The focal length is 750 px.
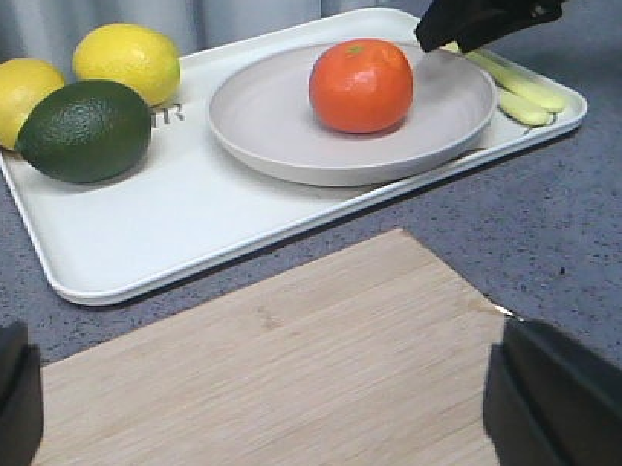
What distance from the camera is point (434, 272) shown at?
15.49 inches

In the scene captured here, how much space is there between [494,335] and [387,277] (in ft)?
0.207

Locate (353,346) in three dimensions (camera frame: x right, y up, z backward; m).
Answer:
(0.020, -0.052, -0.353)

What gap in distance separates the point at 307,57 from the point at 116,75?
165 millimetres

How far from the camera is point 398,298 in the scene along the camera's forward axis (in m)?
0.378

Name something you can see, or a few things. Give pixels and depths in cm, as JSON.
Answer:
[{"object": "plate", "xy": [262, 115], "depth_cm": 56.6}, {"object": "wooden cutting board", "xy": [274, 401], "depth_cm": 32.8}, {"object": "tray", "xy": [136, 214], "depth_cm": 46.8}]

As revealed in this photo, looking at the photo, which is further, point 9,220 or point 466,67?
point 466,67

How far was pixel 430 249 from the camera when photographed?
43.4 centimetres

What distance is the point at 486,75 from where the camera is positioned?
547mm

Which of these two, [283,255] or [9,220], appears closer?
[283,255]

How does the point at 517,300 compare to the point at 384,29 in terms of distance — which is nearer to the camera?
the point at 517,300

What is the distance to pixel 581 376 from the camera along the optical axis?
0.311 feet

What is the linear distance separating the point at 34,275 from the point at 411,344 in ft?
0.717

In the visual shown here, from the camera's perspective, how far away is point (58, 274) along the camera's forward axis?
1.377 ft

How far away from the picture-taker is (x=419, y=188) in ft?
1.584

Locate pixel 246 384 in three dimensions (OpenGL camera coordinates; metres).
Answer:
(-0.029, -0.067, -0.336)

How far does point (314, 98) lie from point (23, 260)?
0.731ft

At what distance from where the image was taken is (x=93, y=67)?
0.539 m
